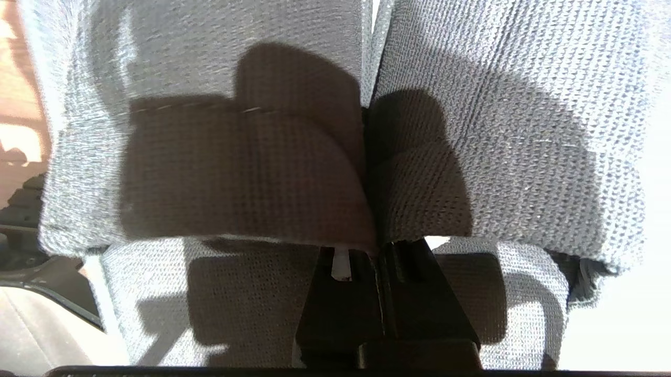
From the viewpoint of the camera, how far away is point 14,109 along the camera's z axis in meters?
0.433

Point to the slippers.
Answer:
[336, 156]

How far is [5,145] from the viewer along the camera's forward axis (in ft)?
1.475

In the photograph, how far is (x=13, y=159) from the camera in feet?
1.501
